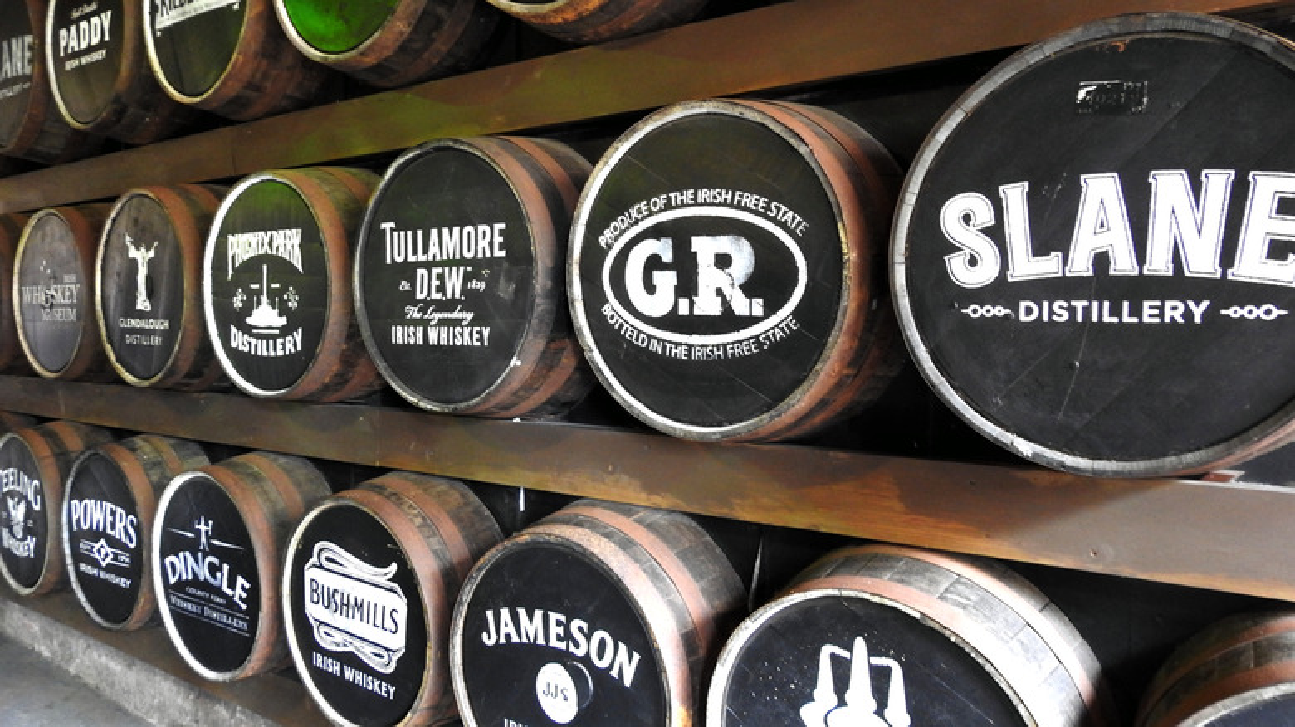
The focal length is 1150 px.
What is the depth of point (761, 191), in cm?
182.0
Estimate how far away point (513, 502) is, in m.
2.602
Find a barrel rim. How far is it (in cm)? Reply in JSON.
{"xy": [583, 228], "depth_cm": 202.0}
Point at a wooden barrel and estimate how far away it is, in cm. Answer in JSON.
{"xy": [737, 269], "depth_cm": 185.5}
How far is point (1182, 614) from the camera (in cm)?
183.2
